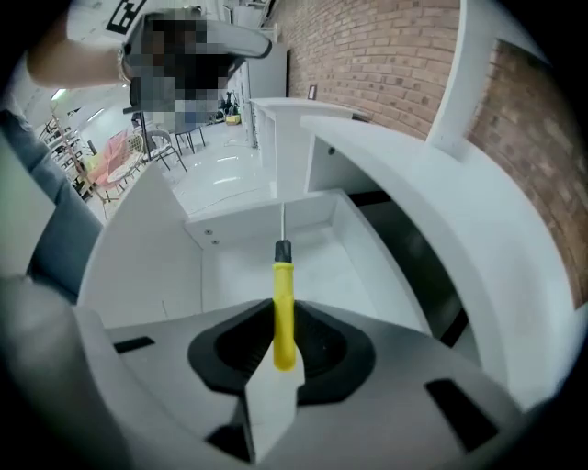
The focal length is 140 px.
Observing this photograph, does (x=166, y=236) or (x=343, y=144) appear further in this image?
(x=166, y=236)

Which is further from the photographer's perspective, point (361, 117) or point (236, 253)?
point (361, 117)

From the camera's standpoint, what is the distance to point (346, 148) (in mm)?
101

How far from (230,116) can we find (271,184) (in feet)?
10.356

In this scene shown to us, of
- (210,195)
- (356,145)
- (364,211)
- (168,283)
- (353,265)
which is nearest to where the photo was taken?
(356,145)

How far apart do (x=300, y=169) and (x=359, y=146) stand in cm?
84.7

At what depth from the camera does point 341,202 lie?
0.242m

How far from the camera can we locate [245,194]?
122.4cm

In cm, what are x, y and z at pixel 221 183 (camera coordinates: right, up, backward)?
(-70.1, 54.2, -132.2)

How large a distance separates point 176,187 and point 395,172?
1917mm

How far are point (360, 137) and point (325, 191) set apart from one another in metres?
0.140

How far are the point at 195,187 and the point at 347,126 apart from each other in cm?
162.2

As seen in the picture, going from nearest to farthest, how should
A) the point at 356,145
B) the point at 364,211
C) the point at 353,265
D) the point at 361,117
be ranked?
the point at 356,145
the point at 353,265
the point at 364,211
the point at 361,117

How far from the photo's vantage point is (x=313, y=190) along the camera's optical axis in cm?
26.2

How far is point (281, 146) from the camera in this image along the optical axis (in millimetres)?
695

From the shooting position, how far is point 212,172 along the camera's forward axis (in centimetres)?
145.8

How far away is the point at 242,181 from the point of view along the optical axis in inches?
52.75

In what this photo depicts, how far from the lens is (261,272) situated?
23.5 cm

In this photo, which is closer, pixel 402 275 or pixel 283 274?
pixel 283 274

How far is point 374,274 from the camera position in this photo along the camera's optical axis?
0.192m

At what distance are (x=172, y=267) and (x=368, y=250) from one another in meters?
0.292

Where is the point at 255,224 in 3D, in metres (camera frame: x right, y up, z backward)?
(-0.060, 0.019, -0.246)

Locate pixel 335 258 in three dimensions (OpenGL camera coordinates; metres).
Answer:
(0.088, -0.045, -0.252)
